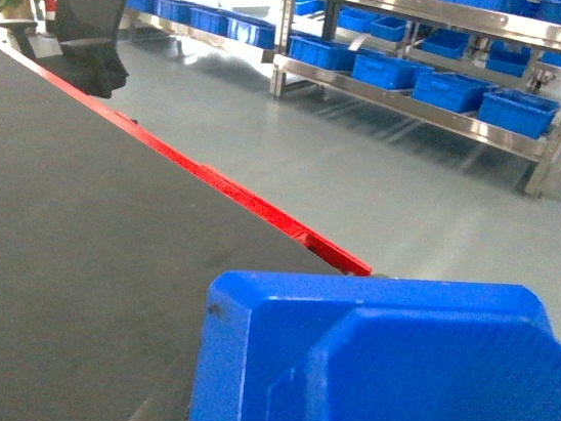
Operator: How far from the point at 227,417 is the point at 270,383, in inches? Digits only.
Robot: 0.4
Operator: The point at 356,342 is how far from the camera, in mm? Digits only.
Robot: 61
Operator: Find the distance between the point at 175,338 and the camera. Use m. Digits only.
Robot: 0.388
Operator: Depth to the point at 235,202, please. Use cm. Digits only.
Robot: 59.2
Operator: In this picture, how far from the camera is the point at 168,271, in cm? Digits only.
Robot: 46.2
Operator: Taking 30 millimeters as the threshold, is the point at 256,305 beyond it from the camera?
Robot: yep
